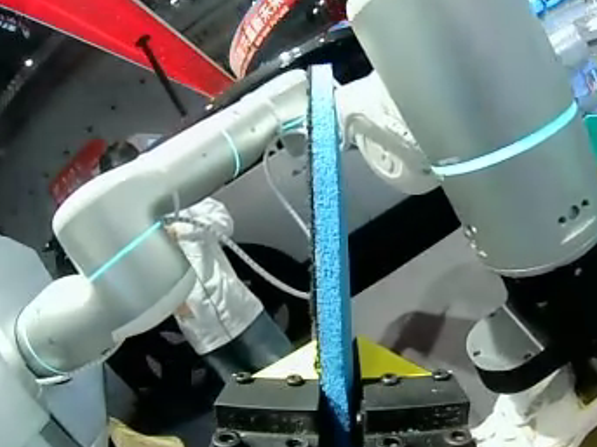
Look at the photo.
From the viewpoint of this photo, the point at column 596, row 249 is 171 millimetres away.
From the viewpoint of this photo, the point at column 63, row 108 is 5581 millimetres away.
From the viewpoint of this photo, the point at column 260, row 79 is 2579 millimetres away.
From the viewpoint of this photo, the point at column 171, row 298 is 417 millimetres away.
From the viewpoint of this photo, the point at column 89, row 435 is 445 millimetres away.
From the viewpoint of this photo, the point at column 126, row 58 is 5608 millimetres away.
